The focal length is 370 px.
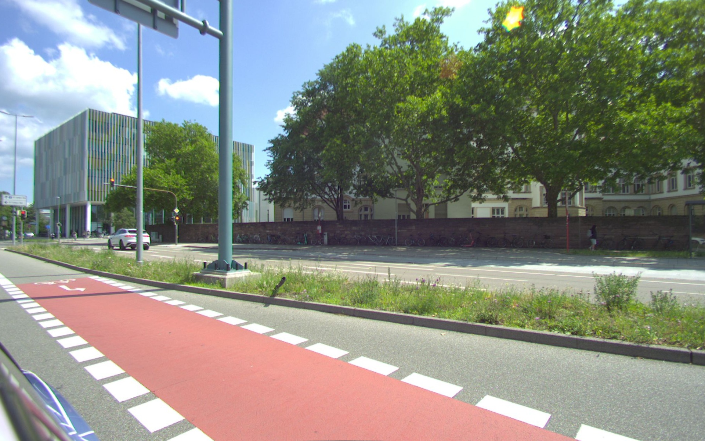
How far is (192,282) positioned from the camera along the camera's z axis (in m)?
8.77

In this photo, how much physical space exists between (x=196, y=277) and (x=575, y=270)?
14133mm

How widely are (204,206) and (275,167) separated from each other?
29354 mm

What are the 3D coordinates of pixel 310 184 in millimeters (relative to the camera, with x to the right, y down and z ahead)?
(-3552, -3288, 35401)

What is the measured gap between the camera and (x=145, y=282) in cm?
929

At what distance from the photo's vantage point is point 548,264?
17.0 metres

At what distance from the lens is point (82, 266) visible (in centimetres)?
1278

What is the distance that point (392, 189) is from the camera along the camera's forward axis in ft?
106

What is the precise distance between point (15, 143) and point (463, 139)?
4026cm

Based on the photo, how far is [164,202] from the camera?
48922 mm

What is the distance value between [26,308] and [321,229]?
90.3 ft

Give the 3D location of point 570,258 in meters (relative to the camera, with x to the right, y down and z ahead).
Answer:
(10.98, 1.85, 17.98)

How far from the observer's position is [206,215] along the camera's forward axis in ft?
179

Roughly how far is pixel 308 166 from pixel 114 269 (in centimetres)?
1983

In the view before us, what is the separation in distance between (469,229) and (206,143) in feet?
123

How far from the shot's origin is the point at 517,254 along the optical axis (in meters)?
20.6

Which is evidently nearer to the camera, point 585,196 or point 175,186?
point 175,186

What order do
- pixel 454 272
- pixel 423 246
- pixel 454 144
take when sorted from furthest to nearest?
pixel 423 246, pixel 454 144, pixel 454 272

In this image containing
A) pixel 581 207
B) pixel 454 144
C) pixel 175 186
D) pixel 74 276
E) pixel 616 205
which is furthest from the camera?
pixel 616 205

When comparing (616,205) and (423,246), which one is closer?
(423,246)

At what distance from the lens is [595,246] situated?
23.0 metres

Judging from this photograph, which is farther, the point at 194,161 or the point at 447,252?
the point at 194,161

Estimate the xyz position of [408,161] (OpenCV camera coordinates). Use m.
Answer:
(5.82, -5.30, 34.55)
